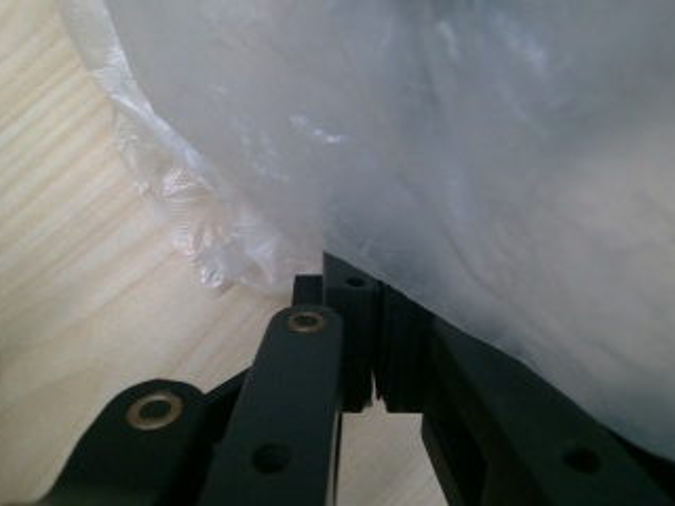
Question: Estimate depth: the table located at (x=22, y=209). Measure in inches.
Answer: 5.4

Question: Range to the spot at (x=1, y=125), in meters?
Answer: 0.144

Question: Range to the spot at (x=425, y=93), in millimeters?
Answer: 137

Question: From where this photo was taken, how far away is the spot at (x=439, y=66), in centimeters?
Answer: 14.0

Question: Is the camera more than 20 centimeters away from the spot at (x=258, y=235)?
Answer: No

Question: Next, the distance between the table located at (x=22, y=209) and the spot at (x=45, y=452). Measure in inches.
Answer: 2.8

